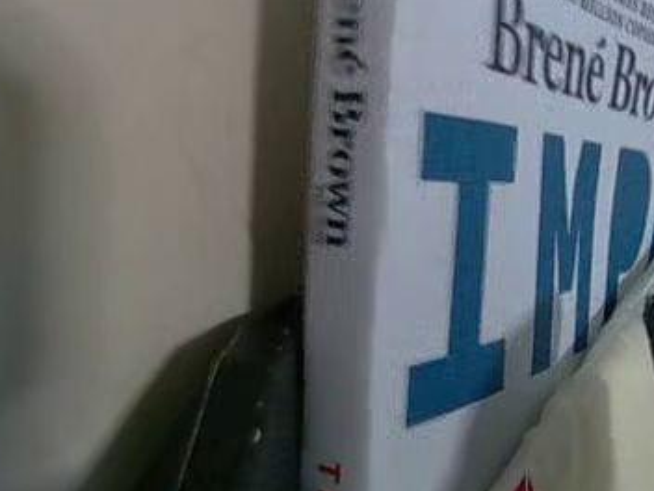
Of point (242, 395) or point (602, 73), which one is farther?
point (602, 73)

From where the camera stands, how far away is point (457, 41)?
0.085m

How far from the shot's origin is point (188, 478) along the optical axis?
0.074 m

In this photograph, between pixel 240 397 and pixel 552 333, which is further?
pixel 552 333

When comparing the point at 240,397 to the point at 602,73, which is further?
the point at 602,73

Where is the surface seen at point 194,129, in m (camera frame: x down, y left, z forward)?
(-0.014, 0.016, 0.094)

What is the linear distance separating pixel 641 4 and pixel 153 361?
95mm

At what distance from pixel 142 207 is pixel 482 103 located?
0.043 meters

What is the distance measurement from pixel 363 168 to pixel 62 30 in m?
0.035

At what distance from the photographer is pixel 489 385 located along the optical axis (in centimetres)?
10.2

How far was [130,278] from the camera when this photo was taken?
3.59 inches

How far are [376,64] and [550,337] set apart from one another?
6.0 centimetres

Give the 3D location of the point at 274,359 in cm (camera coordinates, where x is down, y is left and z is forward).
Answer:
(1.3, 0.6, 8.5)

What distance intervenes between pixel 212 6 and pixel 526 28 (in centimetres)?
4.0

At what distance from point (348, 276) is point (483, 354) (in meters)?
0.028

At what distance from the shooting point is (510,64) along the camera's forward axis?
0.094 meters

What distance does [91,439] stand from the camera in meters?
0.091

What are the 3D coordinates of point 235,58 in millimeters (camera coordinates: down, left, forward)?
(-24, 11, 97)

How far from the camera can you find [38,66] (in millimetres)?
81

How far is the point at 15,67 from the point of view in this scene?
79 millimetres

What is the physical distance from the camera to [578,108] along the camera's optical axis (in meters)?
0.110
